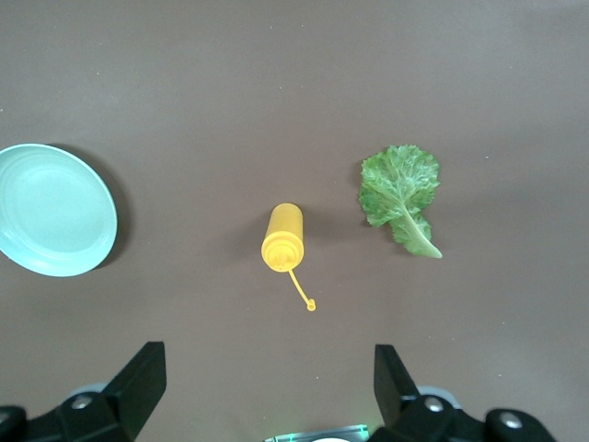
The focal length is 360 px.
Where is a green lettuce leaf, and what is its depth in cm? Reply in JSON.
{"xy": [400, 192], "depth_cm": 49.4}
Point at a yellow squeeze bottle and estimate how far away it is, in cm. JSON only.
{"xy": [282, 238], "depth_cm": 39.1}
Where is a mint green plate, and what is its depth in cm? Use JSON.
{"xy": [51, 210], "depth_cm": 52.5}
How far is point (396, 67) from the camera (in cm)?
46.1
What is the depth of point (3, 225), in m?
0.53
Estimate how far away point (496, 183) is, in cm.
50.9
